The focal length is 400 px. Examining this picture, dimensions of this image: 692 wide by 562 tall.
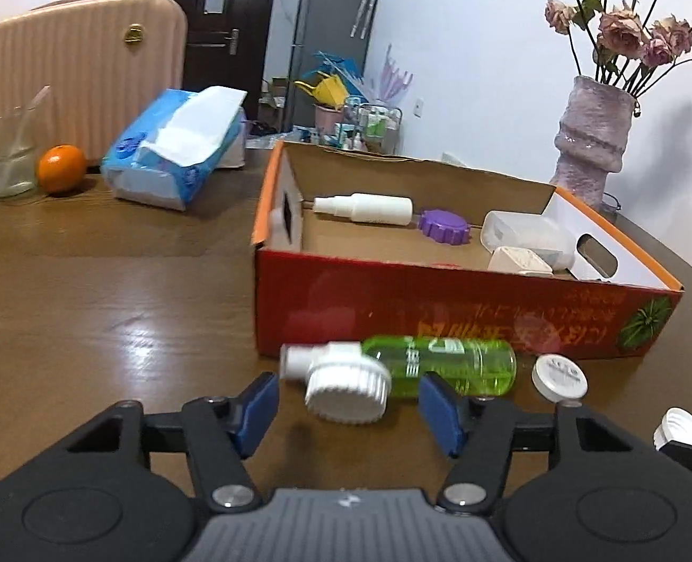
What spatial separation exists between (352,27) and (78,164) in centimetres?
284.9

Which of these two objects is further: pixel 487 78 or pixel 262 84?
pixel 262 84

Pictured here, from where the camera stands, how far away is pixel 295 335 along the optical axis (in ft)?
0.700

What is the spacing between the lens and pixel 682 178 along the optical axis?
54.6 cm

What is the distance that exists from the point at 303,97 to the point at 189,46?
2.206 meters

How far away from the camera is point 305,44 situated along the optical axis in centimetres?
257.9

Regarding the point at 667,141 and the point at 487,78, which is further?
the point at 487,78

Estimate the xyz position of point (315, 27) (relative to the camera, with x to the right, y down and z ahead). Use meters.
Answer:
(-0.237, -1.890, 2.518)

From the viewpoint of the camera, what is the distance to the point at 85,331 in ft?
0.684

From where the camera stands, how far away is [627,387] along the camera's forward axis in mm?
236

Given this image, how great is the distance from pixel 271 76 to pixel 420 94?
3066 millimetres

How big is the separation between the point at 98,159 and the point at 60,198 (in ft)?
0.298

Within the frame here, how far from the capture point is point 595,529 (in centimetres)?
4.3

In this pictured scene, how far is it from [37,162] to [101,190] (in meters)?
0.110

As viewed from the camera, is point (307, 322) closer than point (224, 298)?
Yes

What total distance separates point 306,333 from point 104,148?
40.9cm

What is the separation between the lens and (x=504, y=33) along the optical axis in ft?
3.664

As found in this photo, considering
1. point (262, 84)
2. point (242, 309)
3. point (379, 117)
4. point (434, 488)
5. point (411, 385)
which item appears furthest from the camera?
point (262, 84)

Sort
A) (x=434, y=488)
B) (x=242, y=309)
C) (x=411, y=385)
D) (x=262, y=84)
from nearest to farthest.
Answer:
1. (x=434, y=488)
2. (x=411, y=385)
3. (x=242, y=309)
4. (x=262, y=84)

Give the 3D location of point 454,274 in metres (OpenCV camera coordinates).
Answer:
(0.056, -0.003, 0.199)

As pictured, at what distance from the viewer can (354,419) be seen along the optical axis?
18.5cm

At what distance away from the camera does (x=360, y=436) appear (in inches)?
7.27

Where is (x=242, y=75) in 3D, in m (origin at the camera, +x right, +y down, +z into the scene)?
(-1.217, -2.414, 4.102)
